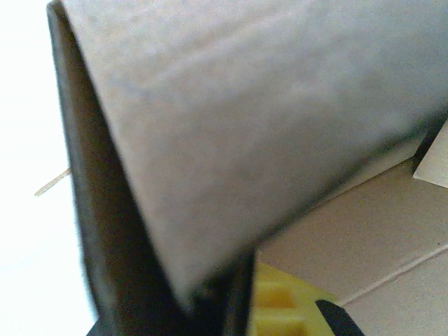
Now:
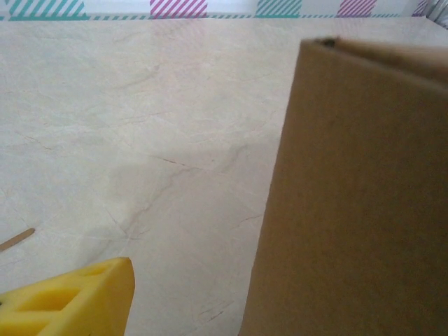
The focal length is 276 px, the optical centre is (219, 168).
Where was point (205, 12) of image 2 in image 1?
out of view
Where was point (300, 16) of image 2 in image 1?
out of view
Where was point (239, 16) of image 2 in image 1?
out of view
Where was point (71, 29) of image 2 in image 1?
out of view
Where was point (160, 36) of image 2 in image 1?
out of view
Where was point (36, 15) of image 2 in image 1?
out of view
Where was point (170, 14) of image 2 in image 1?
out of view
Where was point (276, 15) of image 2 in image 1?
out of view
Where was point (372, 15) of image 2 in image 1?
out of view
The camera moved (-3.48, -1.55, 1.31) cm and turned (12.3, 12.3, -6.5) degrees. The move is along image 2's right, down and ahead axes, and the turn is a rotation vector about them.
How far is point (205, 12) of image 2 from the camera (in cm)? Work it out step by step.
Match in image 1: out of view, so can't triangulate
Depth ~ 42.7 cm
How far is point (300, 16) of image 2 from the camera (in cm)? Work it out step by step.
Match in image 1: out of view, so can't triangulate
Depth ~ 48.9 cm
